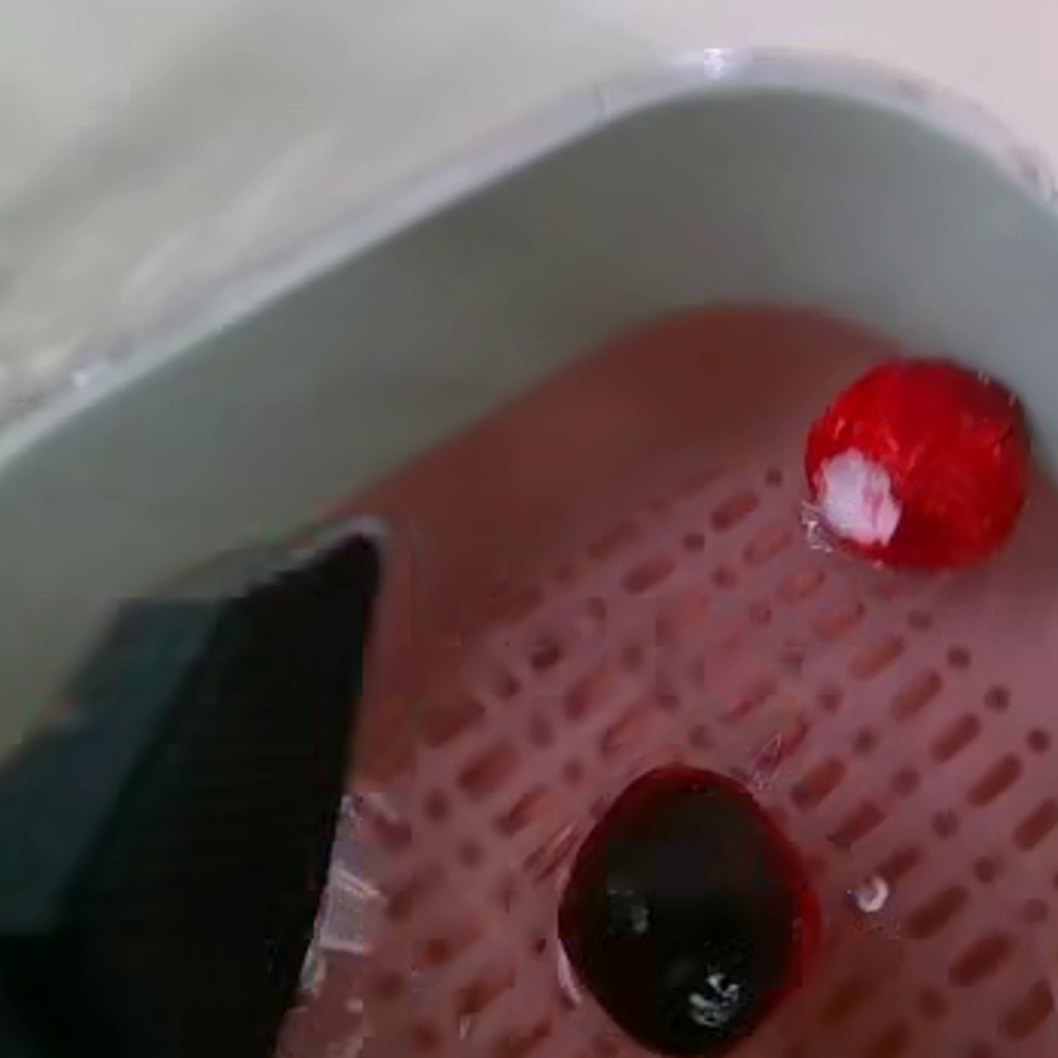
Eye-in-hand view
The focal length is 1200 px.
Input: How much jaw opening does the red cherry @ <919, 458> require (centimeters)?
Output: 3.0 cm
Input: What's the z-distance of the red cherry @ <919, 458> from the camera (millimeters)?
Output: 157 mm
